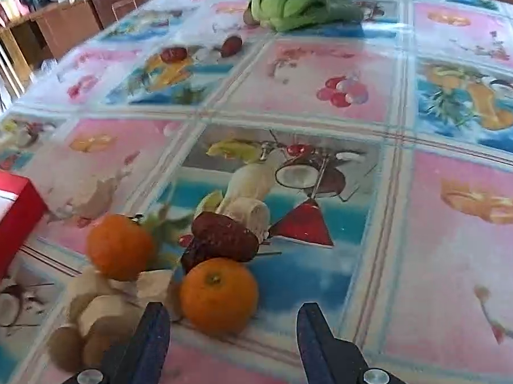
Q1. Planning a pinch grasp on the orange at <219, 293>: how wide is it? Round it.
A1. 3 cm.

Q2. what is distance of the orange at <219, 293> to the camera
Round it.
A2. 13 cm.

